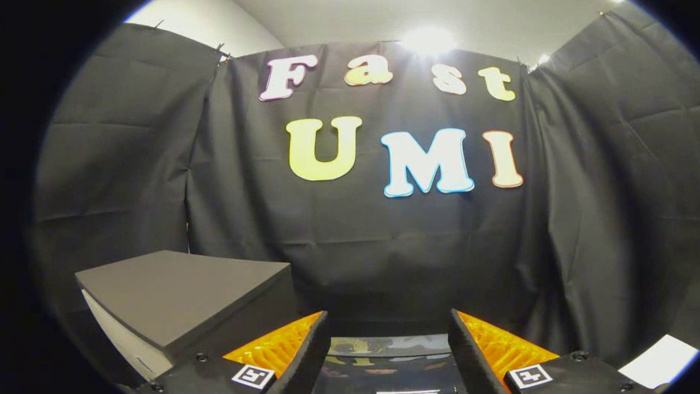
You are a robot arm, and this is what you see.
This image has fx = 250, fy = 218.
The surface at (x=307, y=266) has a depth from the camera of 93.8 centimeters.
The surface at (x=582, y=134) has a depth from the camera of 64.7 centimeters.
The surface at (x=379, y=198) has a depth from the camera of 93.9 centimeters.
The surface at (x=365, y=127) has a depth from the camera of 100.4 centimeters.
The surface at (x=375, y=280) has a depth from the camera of 89.2 centimeters.
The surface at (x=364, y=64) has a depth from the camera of 106.9 centimeters.
